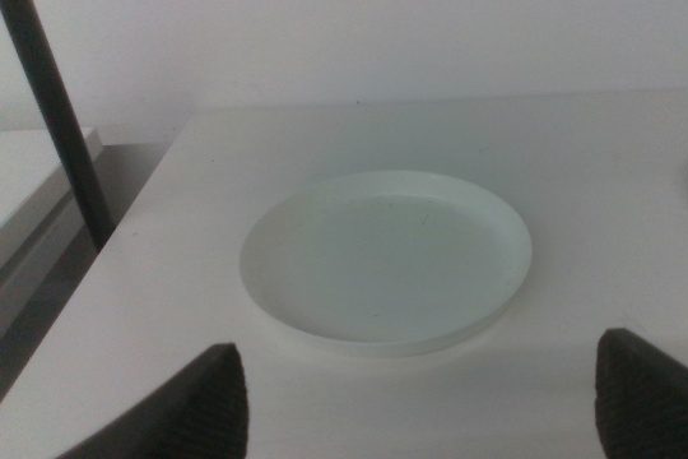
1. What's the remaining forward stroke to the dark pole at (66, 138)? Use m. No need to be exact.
0.28
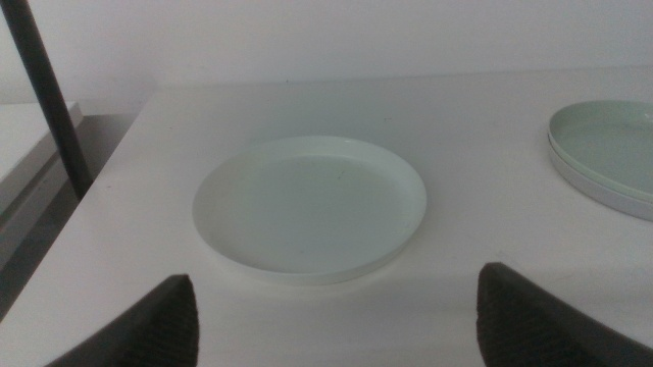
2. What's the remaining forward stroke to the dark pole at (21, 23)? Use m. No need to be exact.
0.27
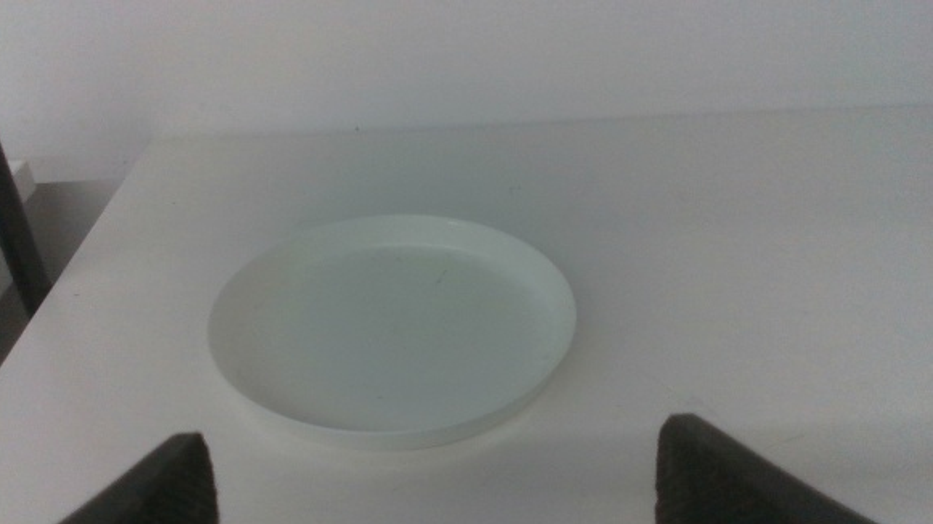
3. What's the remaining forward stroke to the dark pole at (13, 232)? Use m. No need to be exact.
0.29
